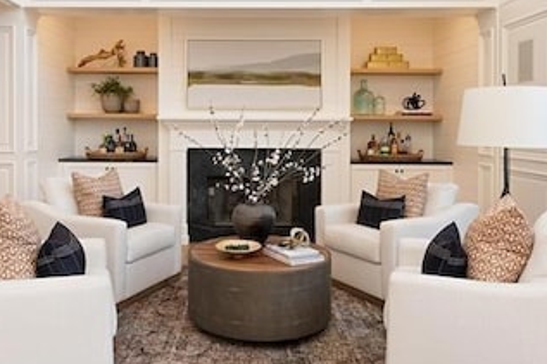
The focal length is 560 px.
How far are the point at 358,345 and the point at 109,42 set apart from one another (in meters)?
4.49

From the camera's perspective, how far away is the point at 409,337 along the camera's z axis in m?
2.31

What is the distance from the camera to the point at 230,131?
556 centimetres

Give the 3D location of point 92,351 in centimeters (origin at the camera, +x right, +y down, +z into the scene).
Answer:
(-69, 64, 218)

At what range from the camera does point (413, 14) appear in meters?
4.96

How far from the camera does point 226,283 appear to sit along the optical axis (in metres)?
3.02

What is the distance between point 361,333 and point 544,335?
1278 mm

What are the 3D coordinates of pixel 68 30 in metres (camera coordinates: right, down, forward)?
(-2.22, -1.64, 5.84)

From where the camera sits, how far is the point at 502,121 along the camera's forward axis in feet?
10.0

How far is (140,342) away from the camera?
3102 mm

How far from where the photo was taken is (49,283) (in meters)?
2.13

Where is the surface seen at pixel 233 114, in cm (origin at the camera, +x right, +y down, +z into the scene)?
(-40, -68, 556)

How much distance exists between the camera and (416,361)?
232 cm

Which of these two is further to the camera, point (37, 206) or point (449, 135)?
point (449, 135)

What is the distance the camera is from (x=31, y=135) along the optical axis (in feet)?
16.3

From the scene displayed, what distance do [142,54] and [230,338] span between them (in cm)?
369

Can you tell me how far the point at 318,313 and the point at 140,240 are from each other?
1366 millimetres

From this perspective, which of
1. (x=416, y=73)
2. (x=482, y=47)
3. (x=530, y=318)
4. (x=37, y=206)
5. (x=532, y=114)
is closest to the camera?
(x=530, y=318)

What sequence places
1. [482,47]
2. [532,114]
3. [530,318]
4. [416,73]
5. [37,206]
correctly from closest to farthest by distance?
[530,318] → [532,114] → [37,206] → [482,47] → [416,73]

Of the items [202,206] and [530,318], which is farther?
[202,206]

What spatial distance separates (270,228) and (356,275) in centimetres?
88

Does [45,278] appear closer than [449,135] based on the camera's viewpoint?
Yes

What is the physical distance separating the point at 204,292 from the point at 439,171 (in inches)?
130
